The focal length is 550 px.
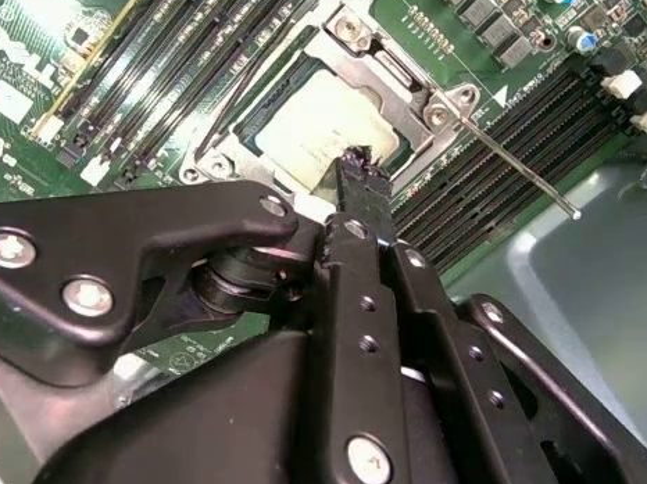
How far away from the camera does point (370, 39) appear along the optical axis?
0.617 feet

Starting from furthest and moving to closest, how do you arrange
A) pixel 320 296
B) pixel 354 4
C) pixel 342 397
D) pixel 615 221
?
pixel 615 221, pixel 354 4, pixel 320 296, pixel 342 397

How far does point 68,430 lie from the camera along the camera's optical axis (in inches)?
2.47

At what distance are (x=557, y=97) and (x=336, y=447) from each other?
18.1cm

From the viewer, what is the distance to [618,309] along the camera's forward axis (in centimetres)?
18.6

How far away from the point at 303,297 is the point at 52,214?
0.168ft

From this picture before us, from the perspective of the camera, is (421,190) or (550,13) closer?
(550,13)

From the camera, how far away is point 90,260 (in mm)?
74

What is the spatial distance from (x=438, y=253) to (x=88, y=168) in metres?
0.14

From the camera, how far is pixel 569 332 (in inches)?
7.65

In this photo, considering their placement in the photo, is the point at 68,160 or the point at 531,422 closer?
the point at 531,422

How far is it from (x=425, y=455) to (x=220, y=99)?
0.503 ft

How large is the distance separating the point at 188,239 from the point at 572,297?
16.1 cm

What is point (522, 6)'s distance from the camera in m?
0.19

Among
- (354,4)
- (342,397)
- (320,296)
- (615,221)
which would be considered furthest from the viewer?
(615,221)

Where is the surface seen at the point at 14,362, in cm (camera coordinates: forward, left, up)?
(6.6, 3.7, -1.5)

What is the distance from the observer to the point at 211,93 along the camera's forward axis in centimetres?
19.6

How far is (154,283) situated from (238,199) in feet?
0.08

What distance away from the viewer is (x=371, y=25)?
0.18 metres

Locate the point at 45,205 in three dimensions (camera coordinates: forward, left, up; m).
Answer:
(0.078, 0.040, 0.005)

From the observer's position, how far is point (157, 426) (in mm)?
62

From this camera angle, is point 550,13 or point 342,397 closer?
point 342,397

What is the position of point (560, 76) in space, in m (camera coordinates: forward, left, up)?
(0.196, -0.085, 0.059)
